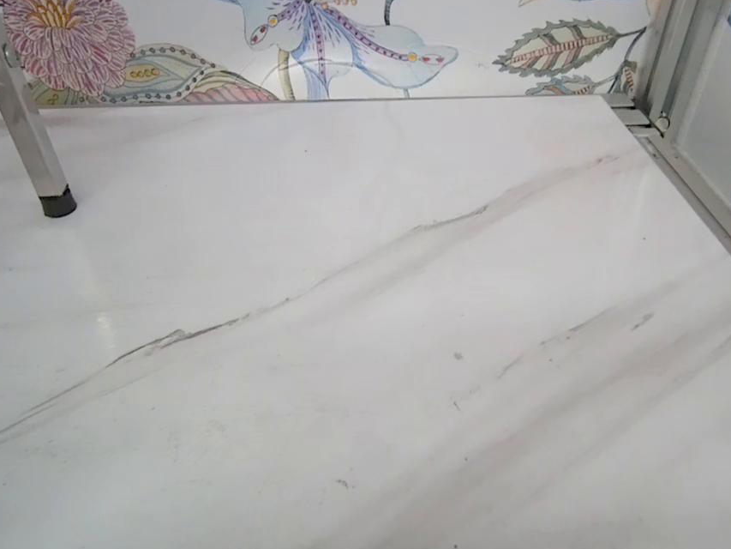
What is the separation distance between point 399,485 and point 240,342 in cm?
9.6

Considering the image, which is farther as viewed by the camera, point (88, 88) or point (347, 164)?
point (88, 88)

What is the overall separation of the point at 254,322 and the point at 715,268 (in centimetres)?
24.0

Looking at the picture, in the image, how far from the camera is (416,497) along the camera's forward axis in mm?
206

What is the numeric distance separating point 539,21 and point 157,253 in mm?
344

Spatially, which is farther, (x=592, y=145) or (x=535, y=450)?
(x=592, y=145)

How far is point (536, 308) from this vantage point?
0.27m

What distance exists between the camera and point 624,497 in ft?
0.66

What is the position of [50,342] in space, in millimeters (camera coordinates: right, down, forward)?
(-135, 28, 265)

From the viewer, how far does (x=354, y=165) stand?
0.37 meters

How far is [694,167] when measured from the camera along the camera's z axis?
0.45 m

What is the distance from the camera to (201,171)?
0.36 m

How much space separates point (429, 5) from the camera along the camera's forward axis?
1.479 feet

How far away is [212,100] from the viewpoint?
18.83 inches

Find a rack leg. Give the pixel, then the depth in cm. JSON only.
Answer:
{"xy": [8, 80], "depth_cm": 28.5}

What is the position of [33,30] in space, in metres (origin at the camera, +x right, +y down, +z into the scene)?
(-0.239, -0.167, 0.447)

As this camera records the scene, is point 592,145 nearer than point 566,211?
No

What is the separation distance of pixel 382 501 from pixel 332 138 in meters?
0.25
